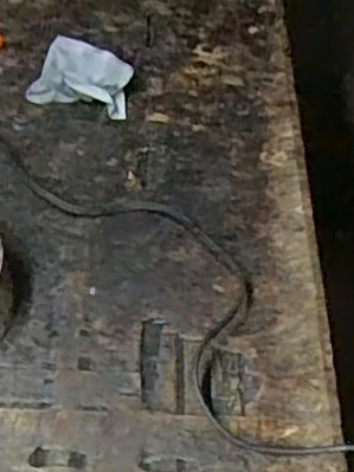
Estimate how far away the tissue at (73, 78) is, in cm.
54.1
